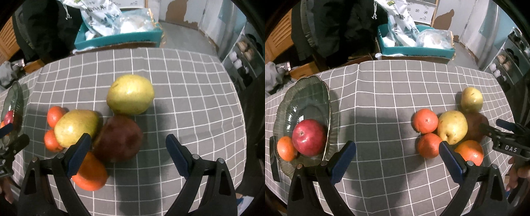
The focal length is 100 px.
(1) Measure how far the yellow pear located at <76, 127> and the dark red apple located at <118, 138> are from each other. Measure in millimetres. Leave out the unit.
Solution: 64
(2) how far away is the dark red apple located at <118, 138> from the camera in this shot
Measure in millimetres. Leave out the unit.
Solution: 118
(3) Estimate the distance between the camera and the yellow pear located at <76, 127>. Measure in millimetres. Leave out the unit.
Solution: 130
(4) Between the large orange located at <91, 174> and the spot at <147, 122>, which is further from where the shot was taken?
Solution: spot at <147, 122>
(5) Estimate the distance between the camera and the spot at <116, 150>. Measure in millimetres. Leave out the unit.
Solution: 116
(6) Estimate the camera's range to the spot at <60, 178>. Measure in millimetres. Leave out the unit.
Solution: 43
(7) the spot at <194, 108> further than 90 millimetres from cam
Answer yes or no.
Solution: yes
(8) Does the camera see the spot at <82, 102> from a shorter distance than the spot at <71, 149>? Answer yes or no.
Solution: no
